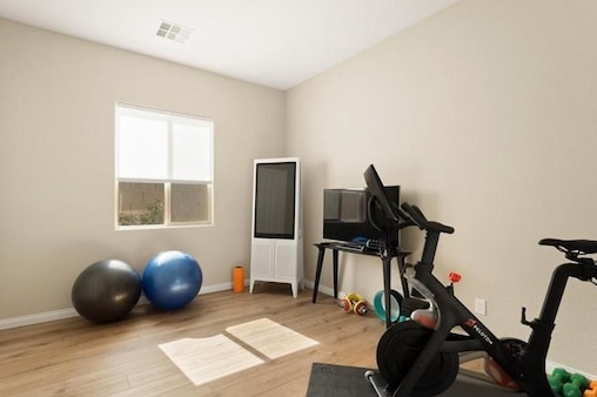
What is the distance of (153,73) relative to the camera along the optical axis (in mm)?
3766

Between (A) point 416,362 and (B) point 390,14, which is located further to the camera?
(B) point 390,14

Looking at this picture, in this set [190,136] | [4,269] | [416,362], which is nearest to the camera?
[416,362]

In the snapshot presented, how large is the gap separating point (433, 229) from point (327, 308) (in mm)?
2247

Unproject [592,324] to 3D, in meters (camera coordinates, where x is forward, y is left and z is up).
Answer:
(2.08, -1.92, -0.83)

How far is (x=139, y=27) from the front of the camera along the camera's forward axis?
316cm

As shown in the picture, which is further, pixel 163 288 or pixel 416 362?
pixel 163 288

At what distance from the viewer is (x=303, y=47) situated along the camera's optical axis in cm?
363

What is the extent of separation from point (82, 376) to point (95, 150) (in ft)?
7.61

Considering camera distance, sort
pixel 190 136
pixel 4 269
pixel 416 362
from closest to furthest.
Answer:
pixel 416 362 < pixel 4 269 < pixel 190 136

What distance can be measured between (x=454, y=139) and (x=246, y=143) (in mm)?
2739

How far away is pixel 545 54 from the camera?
2337mm

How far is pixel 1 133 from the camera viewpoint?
9.51 feet

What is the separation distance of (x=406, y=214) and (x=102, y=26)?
136 inches

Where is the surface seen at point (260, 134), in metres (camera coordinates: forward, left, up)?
(4.66, 0.58, 0.95)

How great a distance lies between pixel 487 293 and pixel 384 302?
87 cm

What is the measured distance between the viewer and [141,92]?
3671 millimetres

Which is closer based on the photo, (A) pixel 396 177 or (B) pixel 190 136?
(A) pixel 396 177

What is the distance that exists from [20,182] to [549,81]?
15.2ft

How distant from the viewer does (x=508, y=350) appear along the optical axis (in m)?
1.77

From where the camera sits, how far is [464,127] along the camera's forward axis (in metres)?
2.77

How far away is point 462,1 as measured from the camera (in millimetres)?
2832

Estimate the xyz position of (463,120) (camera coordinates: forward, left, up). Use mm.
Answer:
(2783, -1431, 675)
